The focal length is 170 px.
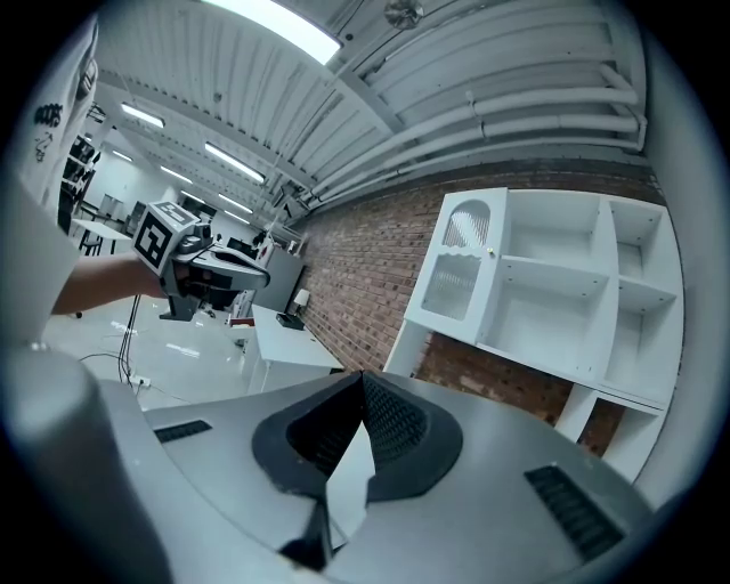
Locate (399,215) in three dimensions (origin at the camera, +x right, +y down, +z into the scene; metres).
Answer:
(0.327, -0.669, 1.493)

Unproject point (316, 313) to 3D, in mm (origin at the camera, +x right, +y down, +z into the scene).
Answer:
(-540, 285, 1914)

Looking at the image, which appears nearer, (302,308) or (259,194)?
(302,308)

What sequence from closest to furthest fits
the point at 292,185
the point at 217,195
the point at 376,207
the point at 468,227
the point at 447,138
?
the point at 468,227
the point at 447,138
the point at 376,207
the point at 292,185
the point at 217,195

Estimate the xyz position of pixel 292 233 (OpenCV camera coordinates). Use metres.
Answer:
(-1.281, -0.984, 2.893)

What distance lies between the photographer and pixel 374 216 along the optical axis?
1764 mm

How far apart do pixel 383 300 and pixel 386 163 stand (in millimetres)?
1305

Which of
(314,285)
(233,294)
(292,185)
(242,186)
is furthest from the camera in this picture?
(242,186)

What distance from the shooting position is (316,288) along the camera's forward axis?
6.976ft

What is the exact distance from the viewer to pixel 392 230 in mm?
1484

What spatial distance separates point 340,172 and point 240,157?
8.565 ft

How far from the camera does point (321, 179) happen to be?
2712 mm

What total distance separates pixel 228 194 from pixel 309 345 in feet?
19.52

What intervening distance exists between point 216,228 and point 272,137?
4866 mm

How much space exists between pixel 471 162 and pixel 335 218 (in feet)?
6.24

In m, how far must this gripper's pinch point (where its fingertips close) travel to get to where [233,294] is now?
0.24

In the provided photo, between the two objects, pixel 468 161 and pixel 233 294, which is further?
pixel 468 161

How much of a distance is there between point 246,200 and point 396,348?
635.4cm

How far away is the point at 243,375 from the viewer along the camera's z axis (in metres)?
1.54

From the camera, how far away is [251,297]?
2174 mm

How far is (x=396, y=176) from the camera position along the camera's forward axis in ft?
5.02

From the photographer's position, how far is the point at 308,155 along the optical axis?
2169 millimetres

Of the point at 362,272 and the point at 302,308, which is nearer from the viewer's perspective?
the point at 362,272

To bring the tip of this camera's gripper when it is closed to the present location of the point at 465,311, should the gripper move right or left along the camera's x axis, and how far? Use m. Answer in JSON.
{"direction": "right", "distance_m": 0.379}

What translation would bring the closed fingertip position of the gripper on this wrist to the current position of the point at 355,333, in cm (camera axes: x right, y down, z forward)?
(-6.4, 32.0, 127.5)

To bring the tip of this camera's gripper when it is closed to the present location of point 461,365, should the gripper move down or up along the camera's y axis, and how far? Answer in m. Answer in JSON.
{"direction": "down", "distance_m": 0.341}

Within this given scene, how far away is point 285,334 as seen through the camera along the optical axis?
4.714 ft
